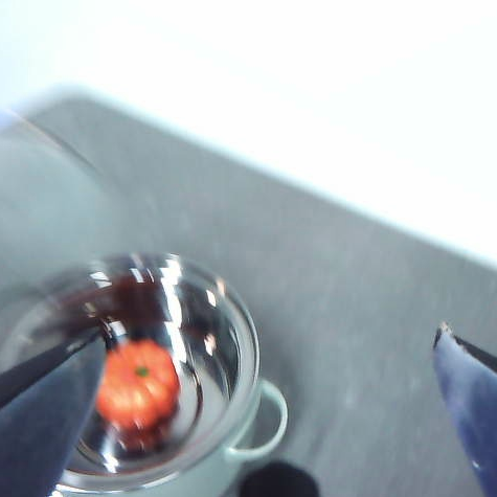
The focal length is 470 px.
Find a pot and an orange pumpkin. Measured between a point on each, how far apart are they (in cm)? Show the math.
Pot: at (246, 444), depth ≈ 40.9 cm
Orange pumpkin: at (139, 389), depth ≈ 43.7 cm
Gap across the image ≈ 10.7 cm
Depth gap = 43.7 − 40.9 = 2.8 cm
Distance = √(gap across the image² + depth gap²) = √(10.7² + 2.8²) = 11.1 cm
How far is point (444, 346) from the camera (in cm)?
12.1
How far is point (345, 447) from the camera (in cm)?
52.3
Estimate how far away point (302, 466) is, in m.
0.505
